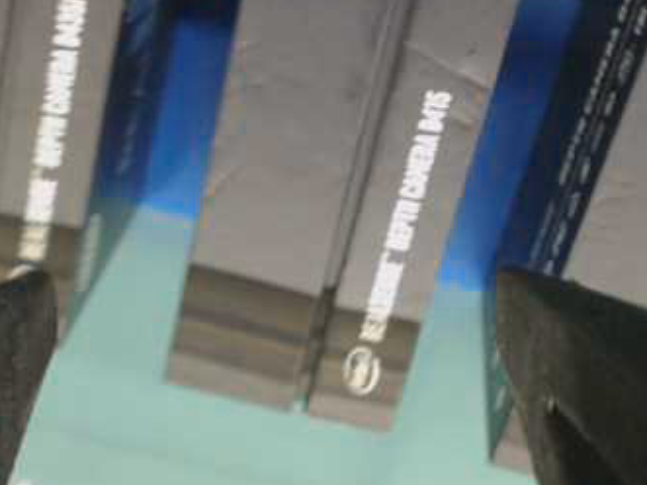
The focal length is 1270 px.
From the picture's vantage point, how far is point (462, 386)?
13.49 inches

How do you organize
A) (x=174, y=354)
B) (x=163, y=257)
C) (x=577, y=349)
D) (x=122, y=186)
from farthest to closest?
(x=163, y=257) > (x=122, y=186) > (x=174, y=354) > (x=577, y=349)

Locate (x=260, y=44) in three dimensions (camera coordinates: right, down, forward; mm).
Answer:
(-13, -41, 260)

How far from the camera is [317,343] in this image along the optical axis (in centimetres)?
28.7

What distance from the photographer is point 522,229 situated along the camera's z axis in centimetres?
33.6

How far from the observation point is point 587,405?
0.126m

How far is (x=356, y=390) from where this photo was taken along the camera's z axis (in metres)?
0.289

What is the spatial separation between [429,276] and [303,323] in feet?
0.098

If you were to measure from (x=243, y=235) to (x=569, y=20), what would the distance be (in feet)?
0.417

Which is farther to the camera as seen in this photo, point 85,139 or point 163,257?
point 163,257

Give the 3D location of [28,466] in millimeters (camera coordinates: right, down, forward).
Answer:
(-64, 49, 273)

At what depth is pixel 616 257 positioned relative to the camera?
27.3 cm

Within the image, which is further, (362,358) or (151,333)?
(151,333)

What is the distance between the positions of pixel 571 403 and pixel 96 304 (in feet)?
0.727

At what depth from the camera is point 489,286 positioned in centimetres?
37.3

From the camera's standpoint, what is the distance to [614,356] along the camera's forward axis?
11.7cm

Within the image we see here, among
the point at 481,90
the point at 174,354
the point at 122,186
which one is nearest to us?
the point at 481,90

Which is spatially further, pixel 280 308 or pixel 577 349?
pixel 280 308

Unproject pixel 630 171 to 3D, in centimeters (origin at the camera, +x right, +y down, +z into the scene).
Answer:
(6.3, -1.5, 26.6)

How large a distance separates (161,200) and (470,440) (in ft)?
0.382

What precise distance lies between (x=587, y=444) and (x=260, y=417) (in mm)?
184

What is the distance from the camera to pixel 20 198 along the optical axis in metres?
0.278

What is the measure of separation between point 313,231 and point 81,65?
0.061 m
